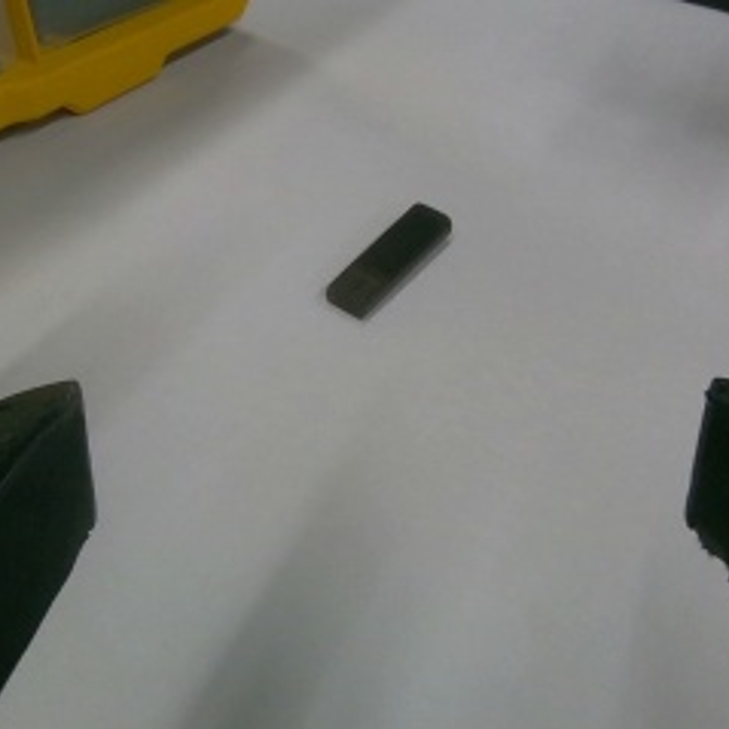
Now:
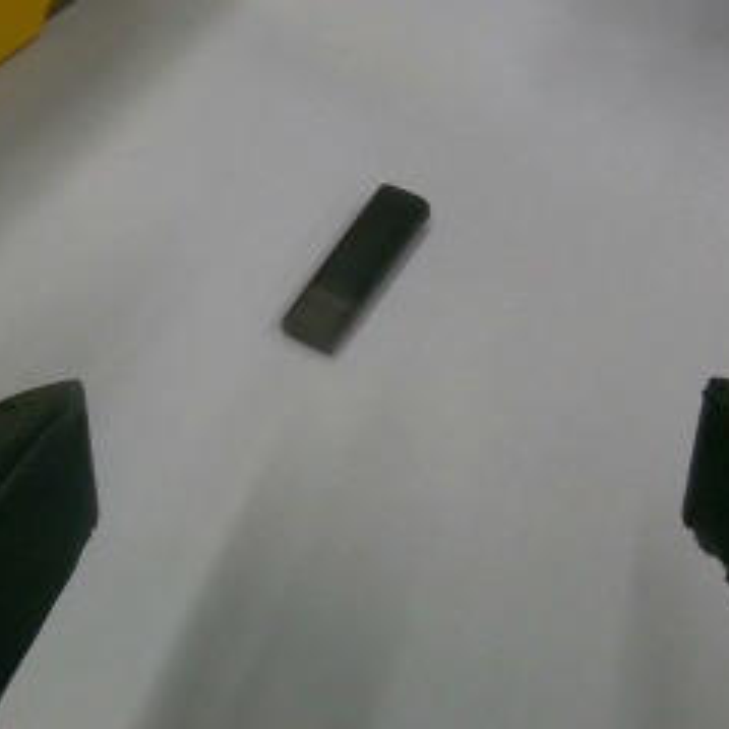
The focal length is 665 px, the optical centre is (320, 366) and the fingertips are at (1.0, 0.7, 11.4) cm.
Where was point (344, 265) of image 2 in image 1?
[378, 255]
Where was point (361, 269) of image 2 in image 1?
[391, 259]
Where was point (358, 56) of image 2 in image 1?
[406, 112]
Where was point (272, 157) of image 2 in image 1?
[330, 178]
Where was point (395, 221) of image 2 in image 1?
[422, 230]
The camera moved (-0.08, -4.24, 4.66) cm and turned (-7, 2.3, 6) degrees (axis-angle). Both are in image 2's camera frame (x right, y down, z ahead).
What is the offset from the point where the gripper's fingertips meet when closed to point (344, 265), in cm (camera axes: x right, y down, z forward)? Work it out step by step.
Same point in image 1: (378, 255)
Lens distortion: small
With the camera's turn undone = (378, 255) rotated by (7, -2.3, -6) degrees = (336, 166)
Disparity in y = 166 - 265 = -99 px
Pixels from centre = 166 - 366 = -200 px
Depth = (focal length * move down - pixels from centre * move ahead) / disparity = (665 * (-4.24) - (-200) * 4.66) / (-99) = (-2819.6 - (-932)) / (-99) = -1887.6 / (-99) = 19.1 cm
Right of the camera = (x - centre x) * depth / focal length = (344 - 320) * 19.1 / 665 = 0.7 cm
Down from the camera = (y - centre y) * depth / focal length = (265 - 366) * 19.1 / 665 = -2.9 cm
Offset = (right, down, depth) - fingertips = (0.7, -2.9, 19.1) - (1.0, 0.7, 11.4) = (-0.3, -3.6, 7.7) cm
Between the fingers? no
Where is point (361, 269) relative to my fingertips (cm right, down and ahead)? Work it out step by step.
Same point in image 1: (391, 259)
Lens distortion: small
With the camera's turn undone = (391, 259) rotated by (7, -2.3, -6) degrees = (350, 168)
Disparity in y = 168 - 269 = -101 px
Pixels from centre = 168 - 366 = -198 px
Depth = (focal length * move down - pixels from centre * move ahead) / disparity = (665 * (-4.24) - (-198) * 4.66) / (-101) = (-2819.6 - (-922.68)) / (-101) = -1896.92 / (-101) = 18.8 cm
Right of the camera = (x - centre x) * depth / focal length = (361 - 320) * 18.8 / 665 = 1.2 cm
Down from the camera = (y - centre y) * depth / focal length = (269 - 366) * 18.8 / 665 = -2.7 cm
Offset = (right, down, depth) - fingertips = (1.2, -2.7, 18.8) - (1.0, 0.7, 11.4) = (0.2, -3.4, 7.4) cm
Between the fingers? no
